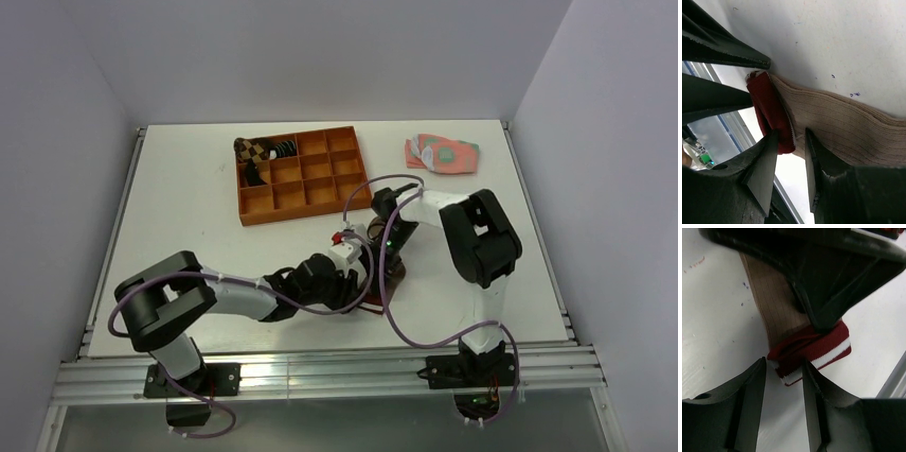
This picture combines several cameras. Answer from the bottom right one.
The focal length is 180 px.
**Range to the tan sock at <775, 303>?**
~155 millimetres.

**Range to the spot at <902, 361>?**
~227 millimetres.

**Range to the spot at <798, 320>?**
~160 millimetres.

